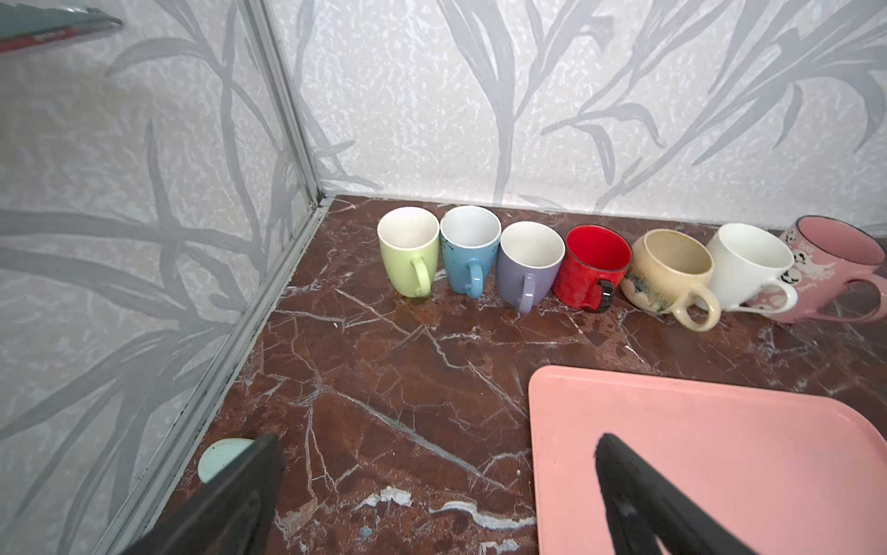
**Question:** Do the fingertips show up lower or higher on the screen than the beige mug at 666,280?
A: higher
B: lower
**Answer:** B

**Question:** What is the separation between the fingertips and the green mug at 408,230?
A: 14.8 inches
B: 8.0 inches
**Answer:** A

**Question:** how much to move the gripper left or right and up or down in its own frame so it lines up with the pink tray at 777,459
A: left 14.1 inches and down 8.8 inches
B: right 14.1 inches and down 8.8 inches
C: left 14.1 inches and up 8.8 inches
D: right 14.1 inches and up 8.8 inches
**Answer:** B

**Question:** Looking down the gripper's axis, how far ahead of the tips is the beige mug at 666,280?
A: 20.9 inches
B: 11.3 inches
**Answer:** B

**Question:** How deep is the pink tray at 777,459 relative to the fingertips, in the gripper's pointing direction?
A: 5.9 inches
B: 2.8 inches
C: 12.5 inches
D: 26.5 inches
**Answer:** A

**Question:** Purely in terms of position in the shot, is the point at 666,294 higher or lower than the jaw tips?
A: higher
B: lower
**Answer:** A

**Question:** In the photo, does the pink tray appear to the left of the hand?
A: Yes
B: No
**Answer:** B

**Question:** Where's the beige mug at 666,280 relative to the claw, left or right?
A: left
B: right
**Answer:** B

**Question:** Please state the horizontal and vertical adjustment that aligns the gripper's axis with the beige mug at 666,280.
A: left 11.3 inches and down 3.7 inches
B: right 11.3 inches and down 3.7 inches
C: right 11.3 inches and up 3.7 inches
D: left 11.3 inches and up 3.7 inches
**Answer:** B

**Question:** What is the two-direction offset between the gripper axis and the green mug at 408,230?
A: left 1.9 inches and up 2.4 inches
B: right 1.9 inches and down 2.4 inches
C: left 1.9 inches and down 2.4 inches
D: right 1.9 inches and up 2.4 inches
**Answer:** C

